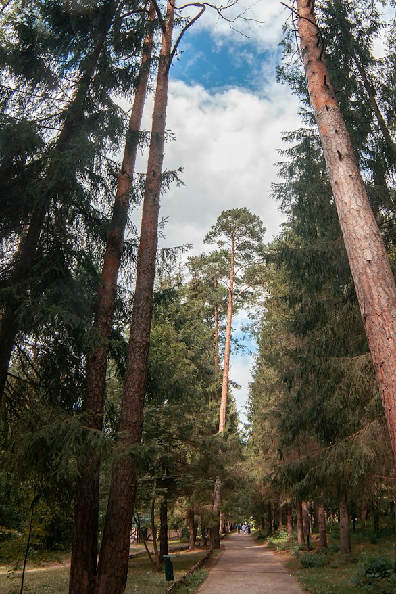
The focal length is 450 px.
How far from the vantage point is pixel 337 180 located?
6050 mm

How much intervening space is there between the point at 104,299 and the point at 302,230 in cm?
501

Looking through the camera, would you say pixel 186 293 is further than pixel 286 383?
Yes

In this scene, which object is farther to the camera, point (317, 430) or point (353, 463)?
point (317, 430)

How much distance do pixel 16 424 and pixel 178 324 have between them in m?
14.1

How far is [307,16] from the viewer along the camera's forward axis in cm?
716

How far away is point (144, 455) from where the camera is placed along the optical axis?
5.92m

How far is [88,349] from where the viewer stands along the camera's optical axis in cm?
695

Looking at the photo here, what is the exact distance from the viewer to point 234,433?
23.7 metres

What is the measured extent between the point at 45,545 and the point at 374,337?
43.5 feet

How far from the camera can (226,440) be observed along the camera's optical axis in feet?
58.5

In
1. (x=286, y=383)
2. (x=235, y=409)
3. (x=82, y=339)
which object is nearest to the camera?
(x=82, y=339)

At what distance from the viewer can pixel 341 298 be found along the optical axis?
9.62 metres

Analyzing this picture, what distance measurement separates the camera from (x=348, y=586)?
1127 centimetres

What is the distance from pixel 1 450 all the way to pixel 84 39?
7.32 m

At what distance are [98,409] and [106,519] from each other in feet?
4.58

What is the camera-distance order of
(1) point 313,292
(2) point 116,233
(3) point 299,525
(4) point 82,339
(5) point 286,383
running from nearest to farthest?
(4) point 82,339
(2) point 116,233
(1) point 313,292
(5) point 286,383
(3) point 299,525

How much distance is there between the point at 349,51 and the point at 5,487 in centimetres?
983

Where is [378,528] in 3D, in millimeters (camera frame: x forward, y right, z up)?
(28804, 11133, -13961)

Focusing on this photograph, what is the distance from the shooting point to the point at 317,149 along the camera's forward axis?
10269 millimetres

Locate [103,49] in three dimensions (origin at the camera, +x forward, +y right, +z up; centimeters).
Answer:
(854, -185, 489)

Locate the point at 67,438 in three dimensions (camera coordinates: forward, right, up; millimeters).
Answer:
(5708, -1532, -1642)

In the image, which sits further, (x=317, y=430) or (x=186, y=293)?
(x=186, y=293)
